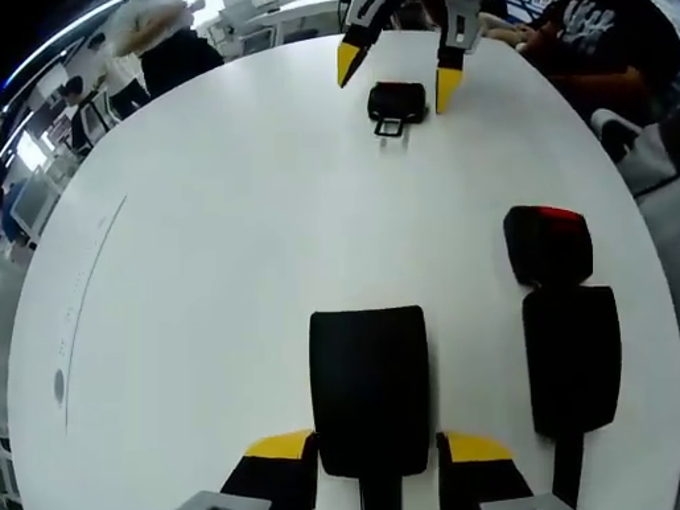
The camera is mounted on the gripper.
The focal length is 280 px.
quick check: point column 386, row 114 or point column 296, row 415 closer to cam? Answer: point column 296, row 415
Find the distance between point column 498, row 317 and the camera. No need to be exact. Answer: 13 centimetres
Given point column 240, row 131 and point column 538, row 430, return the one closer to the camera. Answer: point column 538, row 430
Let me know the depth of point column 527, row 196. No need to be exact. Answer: 17 centimetres
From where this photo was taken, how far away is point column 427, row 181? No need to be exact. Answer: 19 centimetres
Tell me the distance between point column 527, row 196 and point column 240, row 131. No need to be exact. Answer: 28 centimetres
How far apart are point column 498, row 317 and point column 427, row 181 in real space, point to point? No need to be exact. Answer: 11 centimetres
